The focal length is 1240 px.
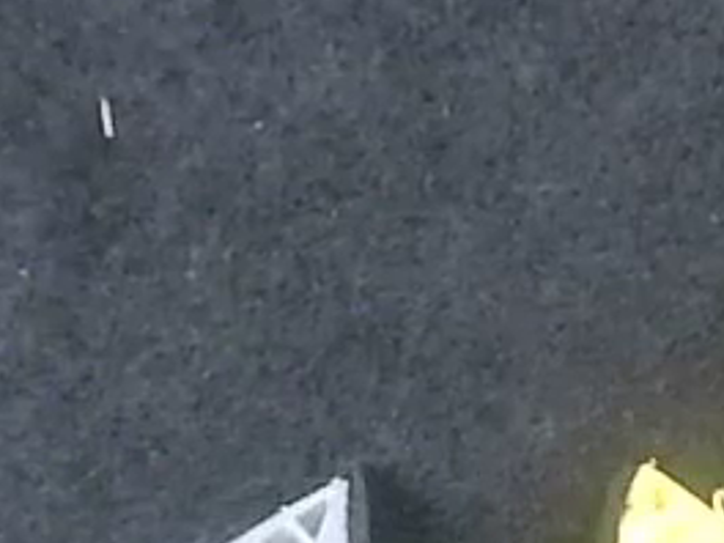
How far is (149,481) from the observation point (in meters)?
0.127

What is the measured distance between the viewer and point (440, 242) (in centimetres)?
11.8

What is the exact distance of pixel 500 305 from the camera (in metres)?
0.118

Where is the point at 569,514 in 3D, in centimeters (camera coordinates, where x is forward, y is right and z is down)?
(12.4, 2.1, 2.5)

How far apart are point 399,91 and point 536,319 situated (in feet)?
0.083

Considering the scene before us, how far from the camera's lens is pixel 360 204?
4.65 inches

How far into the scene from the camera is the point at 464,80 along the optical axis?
119 mm

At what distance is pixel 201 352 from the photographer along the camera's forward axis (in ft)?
0.406

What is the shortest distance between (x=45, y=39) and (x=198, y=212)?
0.023 meters

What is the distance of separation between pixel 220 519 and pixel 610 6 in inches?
2.48

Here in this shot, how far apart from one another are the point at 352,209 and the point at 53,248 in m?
0.030

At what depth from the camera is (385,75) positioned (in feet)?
0.394

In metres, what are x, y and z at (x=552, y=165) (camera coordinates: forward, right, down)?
(0.117, 0.018, -0.010)

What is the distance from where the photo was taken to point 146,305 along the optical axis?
12.3 cm

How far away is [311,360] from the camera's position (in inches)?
4.84

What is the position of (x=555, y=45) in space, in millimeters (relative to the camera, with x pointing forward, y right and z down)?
(118, 18, -21)

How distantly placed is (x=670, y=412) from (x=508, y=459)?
17mm

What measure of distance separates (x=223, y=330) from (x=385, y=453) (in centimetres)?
2.0
